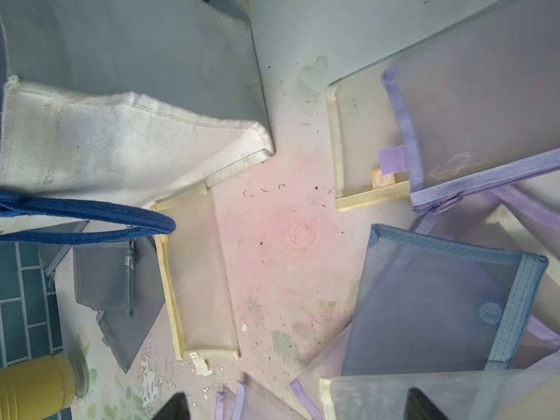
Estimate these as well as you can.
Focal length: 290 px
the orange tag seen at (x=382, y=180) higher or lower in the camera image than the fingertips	Higher.
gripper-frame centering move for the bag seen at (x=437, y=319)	4.6 inches to the right / 2.9 inches down.
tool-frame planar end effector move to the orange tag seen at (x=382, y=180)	3.4 inches to the right / 0.3 inches up.
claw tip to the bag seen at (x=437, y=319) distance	7.2 inches.
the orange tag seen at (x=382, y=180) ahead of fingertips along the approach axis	8.1 inches.
